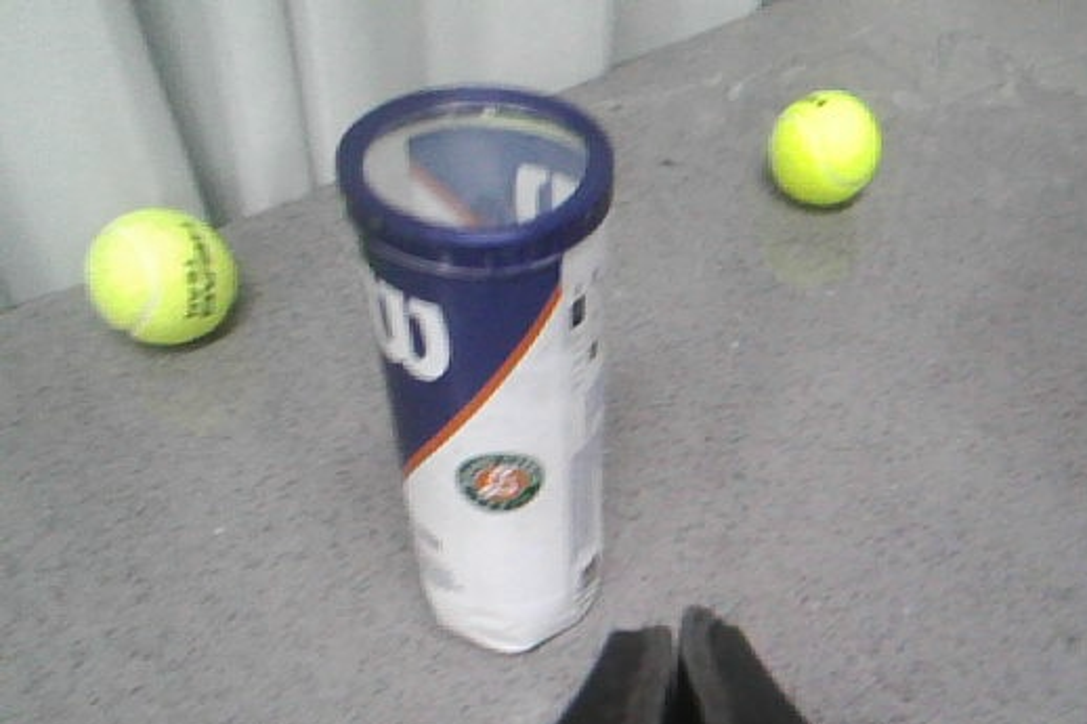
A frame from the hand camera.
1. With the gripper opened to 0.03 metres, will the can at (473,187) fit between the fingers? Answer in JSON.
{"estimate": false}
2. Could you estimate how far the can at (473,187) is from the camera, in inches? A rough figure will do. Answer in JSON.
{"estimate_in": 12}
